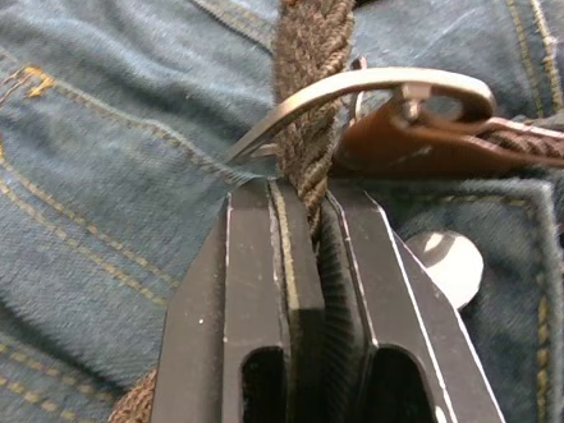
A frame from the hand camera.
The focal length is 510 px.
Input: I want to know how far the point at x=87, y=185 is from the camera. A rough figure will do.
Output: The point at x=87, y=185 sits about 14 cm away.
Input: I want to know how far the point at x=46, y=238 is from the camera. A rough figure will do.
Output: The point at x=46, y=238 sits about 13 cm away.
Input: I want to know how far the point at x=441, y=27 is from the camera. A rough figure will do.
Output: The point at x=441, y=27 sits about 20 cm away.
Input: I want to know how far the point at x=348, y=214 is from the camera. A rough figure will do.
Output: The point at x=348, y=214 sits about 7 cm away.
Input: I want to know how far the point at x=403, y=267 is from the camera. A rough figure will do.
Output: The point at x=403, y=267 sits about 7 cm away.
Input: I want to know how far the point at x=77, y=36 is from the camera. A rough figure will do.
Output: The point at x=77, y=36 sits about 19 cm away.
